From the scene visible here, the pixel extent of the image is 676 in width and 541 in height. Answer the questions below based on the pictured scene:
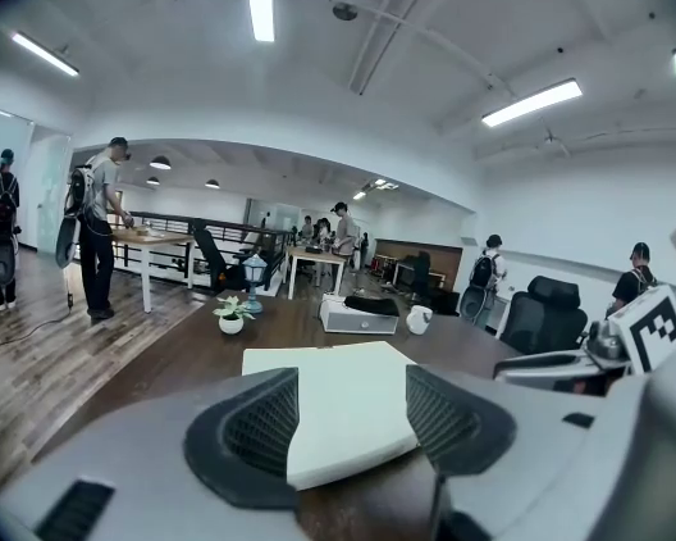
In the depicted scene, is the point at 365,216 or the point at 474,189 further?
the point at 365,216

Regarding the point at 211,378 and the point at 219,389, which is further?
the point at 211,378

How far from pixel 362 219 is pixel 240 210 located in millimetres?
3601

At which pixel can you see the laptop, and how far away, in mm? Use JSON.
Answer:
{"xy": [342, 409], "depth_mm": 290}

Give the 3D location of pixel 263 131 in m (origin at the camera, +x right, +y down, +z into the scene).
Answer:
(-1.064, -1.928, 2.276)

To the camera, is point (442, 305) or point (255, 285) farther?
point (442, 305)

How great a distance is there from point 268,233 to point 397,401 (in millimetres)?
2736

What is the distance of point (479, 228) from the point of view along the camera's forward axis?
118.05 inches

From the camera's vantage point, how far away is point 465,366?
479 millimetres

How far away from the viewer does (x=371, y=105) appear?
2456 mm

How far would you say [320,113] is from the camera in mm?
2363

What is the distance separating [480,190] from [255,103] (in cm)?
408.2

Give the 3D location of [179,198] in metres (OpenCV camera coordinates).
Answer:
(-4.176, -1.891, 4.165)

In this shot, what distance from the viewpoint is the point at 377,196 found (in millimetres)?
5632

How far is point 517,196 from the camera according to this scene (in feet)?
7.433

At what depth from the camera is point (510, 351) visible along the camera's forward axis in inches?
22.89

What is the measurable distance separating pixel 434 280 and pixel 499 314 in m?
1.641

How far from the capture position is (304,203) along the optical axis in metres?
4.917
